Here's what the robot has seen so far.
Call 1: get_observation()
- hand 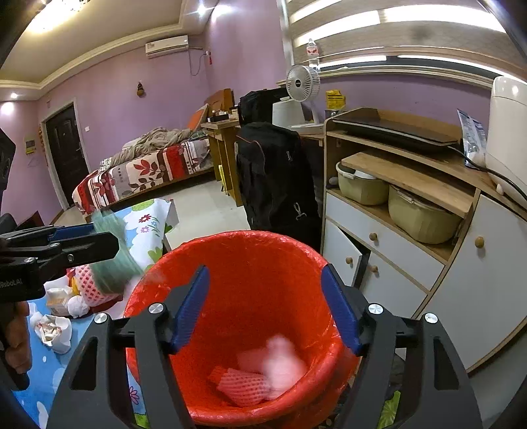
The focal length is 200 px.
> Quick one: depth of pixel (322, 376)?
4.6 inches
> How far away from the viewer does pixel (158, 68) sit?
98.9 inches
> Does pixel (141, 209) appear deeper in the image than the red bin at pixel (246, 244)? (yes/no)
yes
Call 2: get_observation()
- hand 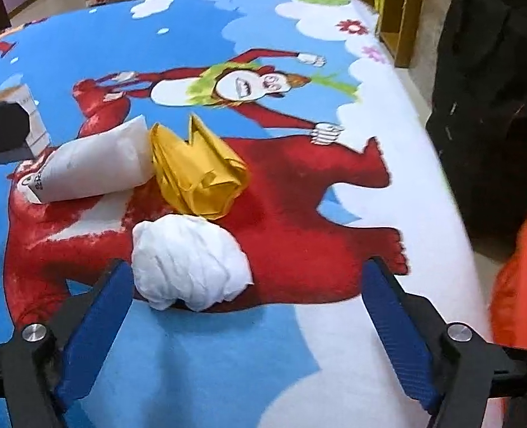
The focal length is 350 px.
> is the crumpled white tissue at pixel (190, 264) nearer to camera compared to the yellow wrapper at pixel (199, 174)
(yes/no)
yes
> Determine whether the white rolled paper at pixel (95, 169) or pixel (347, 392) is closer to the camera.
pixel (347, 392)
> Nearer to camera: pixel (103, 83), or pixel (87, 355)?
pixel (87, 355)
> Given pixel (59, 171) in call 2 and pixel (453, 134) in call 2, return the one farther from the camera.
pixel (453, 134) in call 2
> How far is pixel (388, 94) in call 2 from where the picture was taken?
9.3 inches
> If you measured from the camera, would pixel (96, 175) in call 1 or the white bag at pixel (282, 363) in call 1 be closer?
the white bag at pixel (282, 363) in call 1
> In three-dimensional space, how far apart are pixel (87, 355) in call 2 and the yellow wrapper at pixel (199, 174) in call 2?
3.8 inches
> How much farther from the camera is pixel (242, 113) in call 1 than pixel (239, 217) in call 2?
32.9 inches
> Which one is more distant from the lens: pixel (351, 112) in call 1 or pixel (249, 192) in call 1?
pixel (249, 192) in call 1
